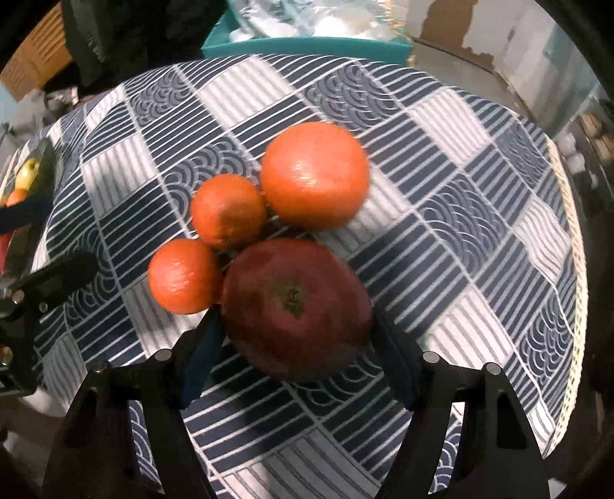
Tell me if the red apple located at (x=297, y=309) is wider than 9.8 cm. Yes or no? No.
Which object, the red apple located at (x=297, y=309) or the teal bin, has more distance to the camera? The teal bin.
